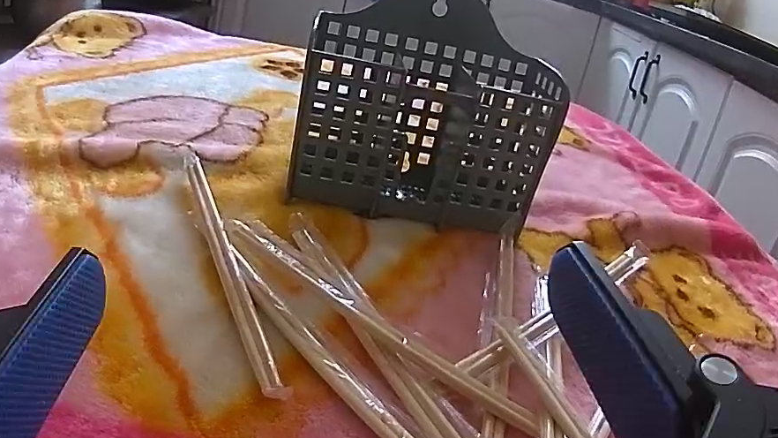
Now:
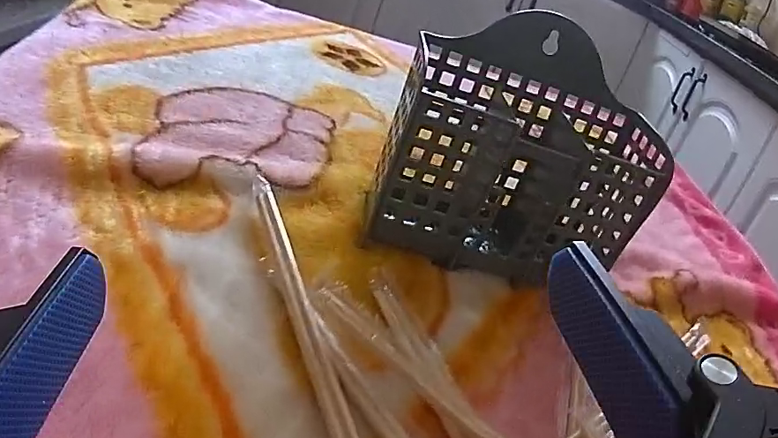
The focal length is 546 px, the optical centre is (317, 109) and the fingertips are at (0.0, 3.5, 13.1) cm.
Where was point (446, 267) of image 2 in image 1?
[367, 216]
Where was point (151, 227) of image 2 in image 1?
[94, 195]
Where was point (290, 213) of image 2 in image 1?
[219, 181]
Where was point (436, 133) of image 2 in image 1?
[333, 87]
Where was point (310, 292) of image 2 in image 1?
[230, 234]
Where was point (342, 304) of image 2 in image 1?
[261, 242]
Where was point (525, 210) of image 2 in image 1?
[437, 160]
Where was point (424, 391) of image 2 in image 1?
[339, 307]
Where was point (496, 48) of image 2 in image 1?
[389, 16]
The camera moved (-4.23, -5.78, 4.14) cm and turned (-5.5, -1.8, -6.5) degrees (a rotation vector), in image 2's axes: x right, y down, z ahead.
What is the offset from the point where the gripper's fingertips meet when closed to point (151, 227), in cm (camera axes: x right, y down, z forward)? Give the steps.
Match in image 1: (94, 195)
Lens distortion: large, but it has little effect on this depth
Without the rotation = (94, 195) rotated by (5.5, 1.8, 6.5) degrees = (110, 117)
Disparity in y = 117 - 227 = -110 px
Pixels from centre = 117 - 109 = 8 px
Depth = (focal length * move down - pixels from centre * move ahead) / disparity = (546 * (-5.78) - 8 * 4.14) / (-110) = (-3155.88 - 33.12) / (-110) = -3189 / (-110) = 29.0 cm
Right of the camera ~ -9.3 cm
Down from the camera ~ 6.6 cm
From the fingertips = (right, down, depth) - fingertips = (-9.3, 6.6, 29.0) - (0.0, 3.5, 13.1) = (-9.3, 3.1, 15.9) cm
Between the fingers? no
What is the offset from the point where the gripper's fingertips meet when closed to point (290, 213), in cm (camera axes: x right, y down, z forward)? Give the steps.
Match in image 1: (219, 181)
Lens distortion: small
Without the rotation = (219, 181) rotated by (5.5, 1.8, 6.5) degrees = (233, 118)
Disparity in y = 118 - 213 = -95 px
Pixels from centre = 118 - 109 = 9 px
Depth = (focal length * move down - pixels from centre * move ahead) / disparity = (546 * (-5.78) - 9 * 4.14) / (-95) = (-3155.88 - 37.26) / (-95) = -3193.14 / (-95) = 33.6 cm
Right of the camera = (x - centre x) * depth / focal length = (290 - 317) * 33.6 / 546 = -1.7 cm
Down from the camera = (y - centre y) * depth / focal length = (213 - 109) * 33.6 / 546 = 6.4 cm
From the fingertips = (right, down, depth) - fingertips = (-1.7, 6.4, 33.6) - (0.0, 3.5, 13.1) = (-1.7, 2.9, 20.5) cm
Between the fingers? no
